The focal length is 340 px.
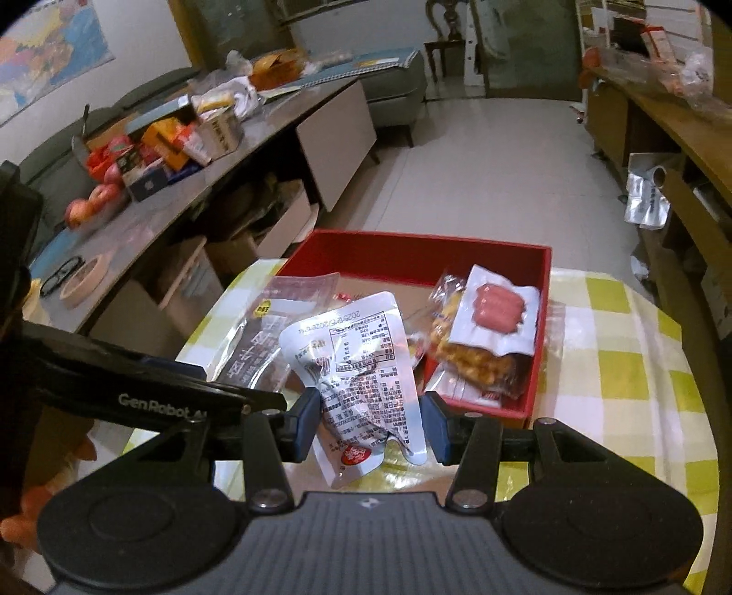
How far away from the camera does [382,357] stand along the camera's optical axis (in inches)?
5.93

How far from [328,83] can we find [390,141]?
1.702ft

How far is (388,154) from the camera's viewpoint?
1.43m

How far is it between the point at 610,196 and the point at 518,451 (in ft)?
3.94

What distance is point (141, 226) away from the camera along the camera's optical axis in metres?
0.49

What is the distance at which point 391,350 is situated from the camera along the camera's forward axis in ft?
0.50

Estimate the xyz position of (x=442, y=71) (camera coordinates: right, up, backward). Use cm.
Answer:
(72.2, 238.7, -262.5)

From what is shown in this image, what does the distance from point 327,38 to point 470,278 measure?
3860 millimetres

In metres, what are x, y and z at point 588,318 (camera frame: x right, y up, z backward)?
(0.240, -0.001, -0.317)

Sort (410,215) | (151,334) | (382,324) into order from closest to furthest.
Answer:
(382,324) < (151,334) < (410,215)

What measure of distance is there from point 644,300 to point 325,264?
425 mm

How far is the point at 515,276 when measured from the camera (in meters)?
0.34

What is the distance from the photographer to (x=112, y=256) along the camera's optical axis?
43.4cm

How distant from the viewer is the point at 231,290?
517 millimetres

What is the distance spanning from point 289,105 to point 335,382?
1060 mm

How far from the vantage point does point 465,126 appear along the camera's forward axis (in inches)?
59.79

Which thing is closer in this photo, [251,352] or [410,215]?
[251,352]

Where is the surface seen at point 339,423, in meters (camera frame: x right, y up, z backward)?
(-0.012, -0.046, -0.142)

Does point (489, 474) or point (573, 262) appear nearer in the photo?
point (489, 474)

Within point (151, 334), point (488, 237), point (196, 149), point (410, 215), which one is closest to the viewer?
point (151, 334)

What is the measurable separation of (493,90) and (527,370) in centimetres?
239.3

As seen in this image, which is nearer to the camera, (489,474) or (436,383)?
(489,474)

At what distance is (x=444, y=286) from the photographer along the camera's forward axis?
319 millimetres
